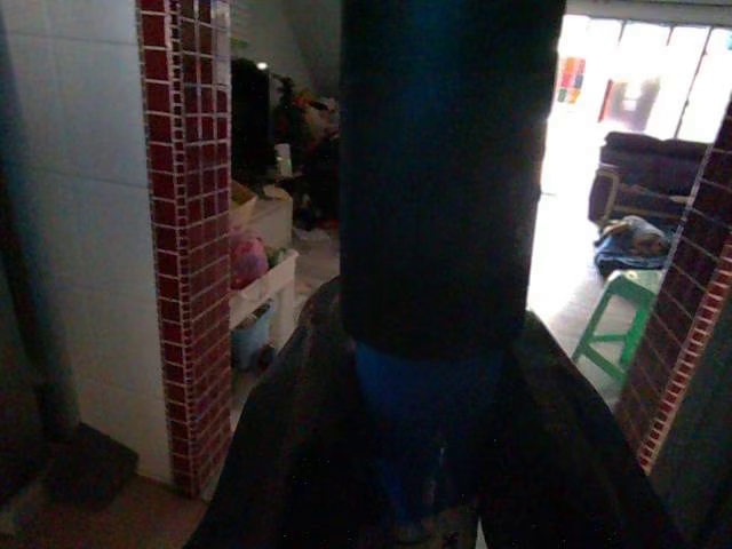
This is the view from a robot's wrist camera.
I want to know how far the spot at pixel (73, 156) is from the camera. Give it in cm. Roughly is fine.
Approx. 81 centimetres
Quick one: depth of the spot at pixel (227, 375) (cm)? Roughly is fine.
Approx. 104 centimetres
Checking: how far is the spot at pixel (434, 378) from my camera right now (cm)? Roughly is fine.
Approx. 6 centimetres
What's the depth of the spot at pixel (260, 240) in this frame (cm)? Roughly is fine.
Approx. 122 centimetres
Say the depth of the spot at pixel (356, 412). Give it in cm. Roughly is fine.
Approx. 6 centimetres
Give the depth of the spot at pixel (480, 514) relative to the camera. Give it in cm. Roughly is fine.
Approx. 7 centimetres
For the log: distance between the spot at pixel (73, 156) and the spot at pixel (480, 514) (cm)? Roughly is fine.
Approx. 94 centimetres
